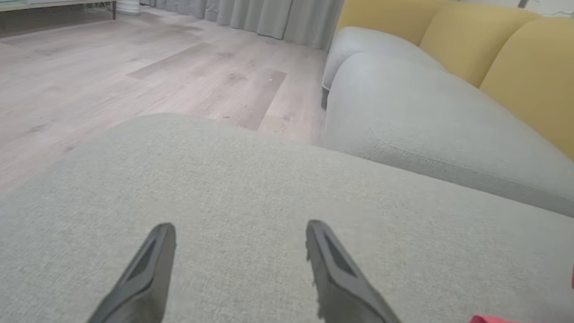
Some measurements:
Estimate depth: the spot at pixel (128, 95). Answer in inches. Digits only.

57.2

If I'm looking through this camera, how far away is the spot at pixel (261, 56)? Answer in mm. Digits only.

2787

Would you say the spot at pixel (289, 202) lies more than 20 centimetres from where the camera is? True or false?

True.

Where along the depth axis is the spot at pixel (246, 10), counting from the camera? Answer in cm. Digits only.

373.7

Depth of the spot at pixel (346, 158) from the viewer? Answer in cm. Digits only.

49.3

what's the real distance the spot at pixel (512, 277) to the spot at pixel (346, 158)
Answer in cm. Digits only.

23.9

